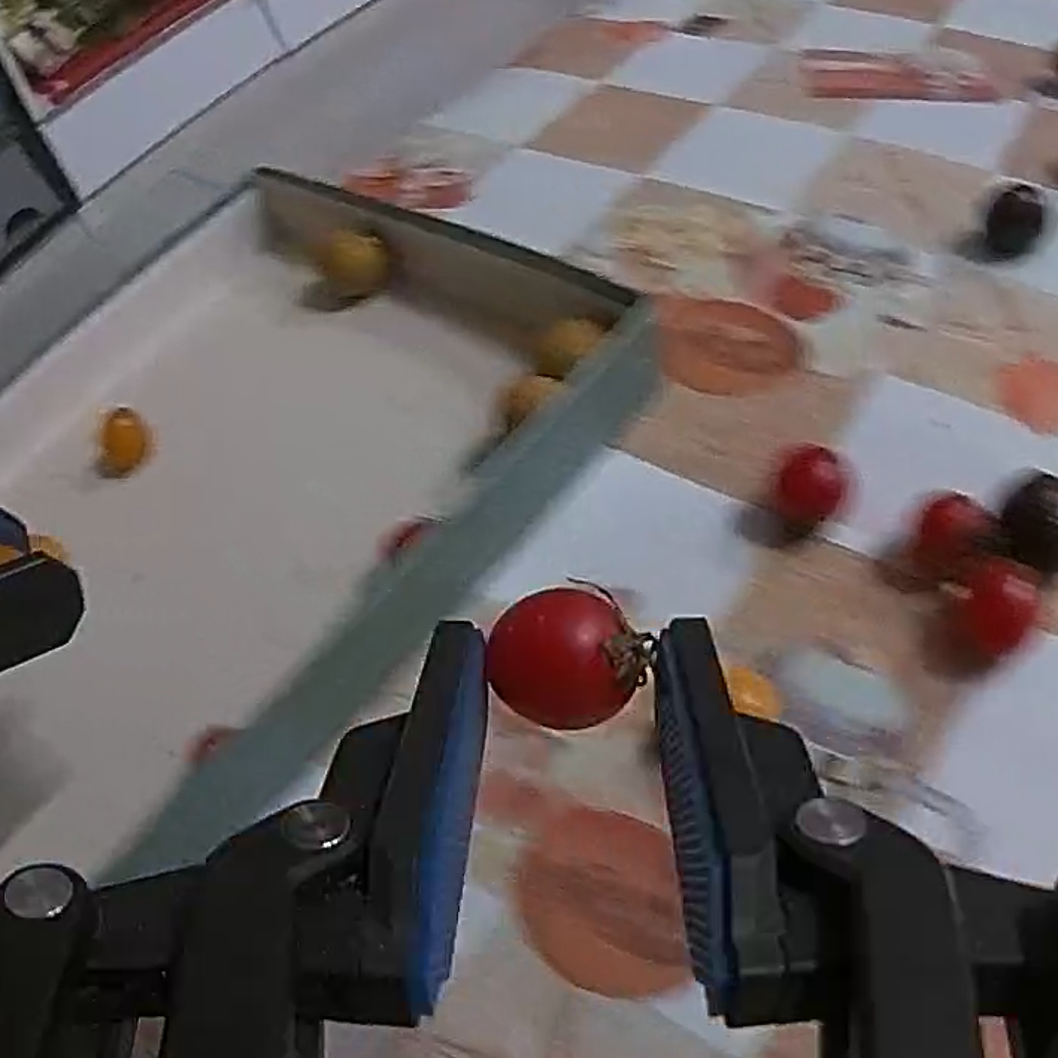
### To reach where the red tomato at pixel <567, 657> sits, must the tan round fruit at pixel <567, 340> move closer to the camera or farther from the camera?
Closer.

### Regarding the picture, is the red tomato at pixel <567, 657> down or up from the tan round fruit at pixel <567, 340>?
Down.

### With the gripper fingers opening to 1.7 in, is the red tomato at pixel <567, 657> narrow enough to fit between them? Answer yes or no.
Yes.

